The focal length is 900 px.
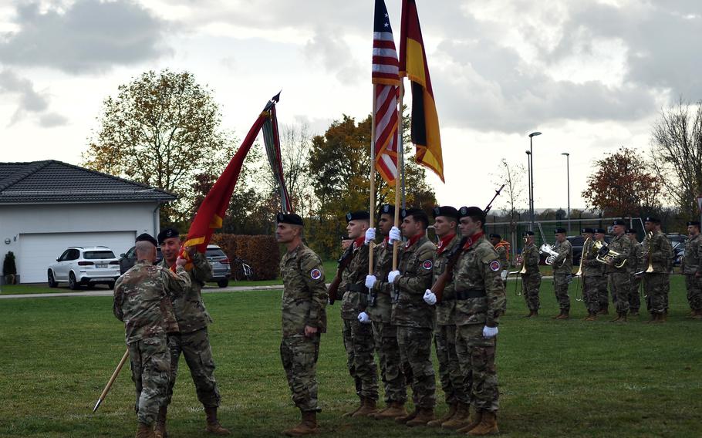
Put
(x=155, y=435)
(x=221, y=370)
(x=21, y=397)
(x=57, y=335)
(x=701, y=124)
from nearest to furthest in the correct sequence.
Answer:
(x=155, y=435) < (x=21, y=397) < (x=221, y=370) < (x=57, y=335) < (x=701, y=124)

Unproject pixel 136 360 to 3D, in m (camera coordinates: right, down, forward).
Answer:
(-2.02, 1.33, 8.42)

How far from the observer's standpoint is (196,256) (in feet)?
30.5

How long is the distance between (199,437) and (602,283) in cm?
1428

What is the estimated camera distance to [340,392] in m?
11.5

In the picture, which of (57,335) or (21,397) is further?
(57,335)

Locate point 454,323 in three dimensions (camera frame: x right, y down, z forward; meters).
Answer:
(1.06, 1.07, 9.16)

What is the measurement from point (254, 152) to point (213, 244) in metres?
18.3

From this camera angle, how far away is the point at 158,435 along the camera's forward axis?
27.9 ft

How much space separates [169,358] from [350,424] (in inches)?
84.2

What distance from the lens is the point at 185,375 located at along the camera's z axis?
13.1 meters

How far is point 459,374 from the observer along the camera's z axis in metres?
9.26

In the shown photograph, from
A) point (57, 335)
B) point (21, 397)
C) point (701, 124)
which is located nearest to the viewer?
point (21, 397)

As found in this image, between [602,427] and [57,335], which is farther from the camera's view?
[57,335]

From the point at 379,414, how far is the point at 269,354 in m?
5.75

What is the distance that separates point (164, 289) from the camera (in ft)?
27.9

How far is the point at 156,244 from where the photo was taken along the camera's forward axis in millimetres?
8992

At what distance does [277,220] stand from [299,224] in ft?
0.79

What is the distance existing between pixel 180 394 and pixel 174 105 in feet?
153

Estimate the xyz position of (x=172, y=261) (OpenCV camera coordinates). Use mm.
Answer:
(-1883, 443, 9469)

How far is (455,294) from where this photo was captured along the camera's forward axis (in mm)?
9102

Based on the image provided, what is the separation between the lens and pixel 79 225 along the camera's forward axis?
42.7 m

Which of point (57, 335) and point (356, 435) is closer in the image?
point (356, 435)
